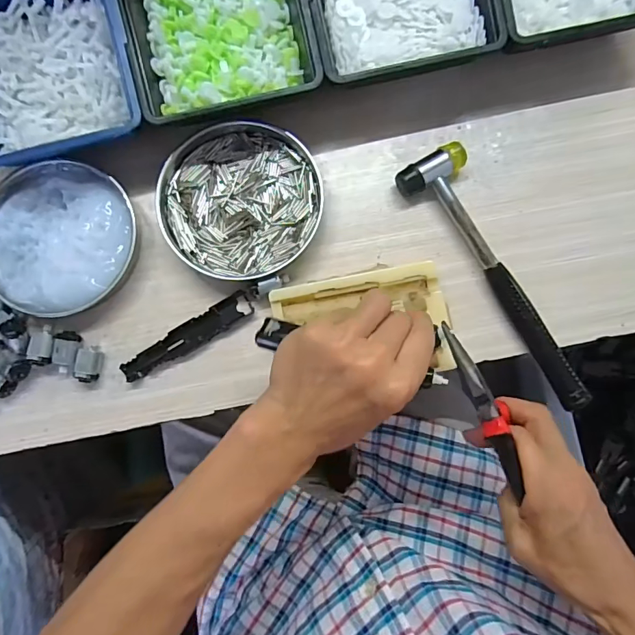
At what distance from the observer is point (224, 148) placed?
0.389 meters

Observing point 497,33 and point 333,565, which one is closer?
point 497,33

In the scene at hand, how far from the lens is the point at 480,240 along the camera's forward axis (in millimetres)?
370

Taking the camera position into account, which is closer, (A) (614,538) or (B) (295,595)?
(A) (614,538)

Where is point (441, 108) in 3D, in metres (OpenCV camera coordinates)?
(0.111, -0.188, 0.401)

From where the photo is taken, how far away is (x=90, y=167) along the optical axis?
0.379m

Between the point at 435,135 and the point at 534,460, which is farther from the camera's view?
the point at 435,135

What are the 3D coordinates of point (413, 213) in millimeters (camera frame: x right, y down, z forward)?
(84, -90, 387)

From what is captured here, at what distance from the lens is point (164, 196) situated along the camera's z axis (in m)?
0.378

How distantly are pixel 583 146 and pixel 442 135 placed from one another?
12.3 cm

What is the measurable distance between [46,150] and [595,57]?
1.557 feet

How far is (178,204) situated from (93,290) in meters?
0.101

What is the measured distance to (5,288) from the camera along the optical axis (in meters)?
0.373

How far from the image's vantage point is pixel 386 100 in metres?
0.401

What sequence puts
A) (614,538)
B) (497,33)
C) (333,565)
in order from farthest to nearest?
(333,565)
(497,33)
(614,538)

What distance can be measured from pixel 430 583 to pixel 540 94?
417mm

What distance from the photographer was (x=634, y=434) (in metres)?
0.594

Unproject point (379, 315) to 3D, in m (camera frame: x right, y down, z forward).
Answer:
(0.038, -0.001, 0.277)

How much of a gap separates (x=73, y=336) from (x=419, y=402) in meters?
0.320

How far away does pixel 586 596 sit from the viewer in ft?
0.904

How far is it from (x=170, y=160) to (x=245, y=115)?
7.6 centimetres

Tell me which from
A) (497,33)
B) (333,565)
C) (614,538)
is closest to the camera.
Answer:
(614,538)

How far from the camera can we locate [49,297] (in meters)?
0.368
